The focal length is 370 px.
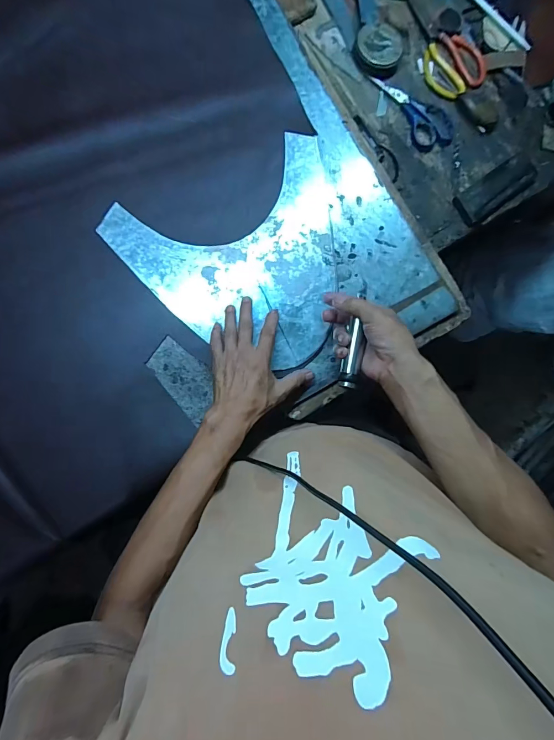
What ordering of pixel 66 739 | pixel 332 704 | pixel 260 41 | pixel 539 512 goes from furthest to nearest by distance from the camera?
pixel 260 41, pixel 539 512, pixel 66 739, pixel 332 704

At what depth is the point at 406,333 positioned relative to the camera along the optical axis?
431 millimetres

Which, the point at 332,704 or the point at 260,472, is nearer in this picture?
the point at 332,704

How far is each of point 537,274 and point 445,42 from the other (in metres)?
0.703

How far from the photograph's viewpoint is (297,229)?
547 mm

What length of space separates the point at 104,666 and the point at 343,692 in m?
0.175

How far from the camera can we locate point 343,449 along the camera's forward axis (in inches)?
16.34

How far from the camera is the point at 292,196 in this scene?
55.1 cm

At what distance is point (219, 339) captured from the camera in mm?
500

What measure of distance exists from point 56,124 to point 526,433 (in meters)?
1.741

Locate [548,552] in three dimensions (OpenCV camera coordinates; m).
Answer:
(0.248, 0.167, 0.347)

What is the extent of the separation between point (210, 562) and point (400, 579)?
0.476 feet

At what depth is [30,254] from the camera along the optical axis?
0.490 meters

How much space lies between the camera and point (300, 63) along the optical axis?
571mm

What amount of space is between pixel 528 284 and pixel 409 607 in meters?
1.163

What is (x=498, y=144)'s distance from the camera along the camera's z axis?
62.7cm

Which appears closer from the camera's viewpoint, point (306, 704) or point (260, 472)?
point (306, 704)

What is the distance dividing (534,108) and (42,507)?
39.30 inches

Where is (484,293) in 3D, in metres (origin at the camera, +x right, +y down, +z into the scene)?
(0.652, -0.241, 1.192)

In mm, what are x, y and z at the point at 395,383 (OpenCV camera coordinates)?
(136, 15, 432)

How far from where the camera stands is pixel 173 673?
8.16 inches

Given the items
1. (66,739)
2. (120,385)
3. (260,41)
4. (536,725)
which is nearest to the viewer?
(536,725)

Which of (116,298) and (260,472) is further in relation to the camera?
(116,298)
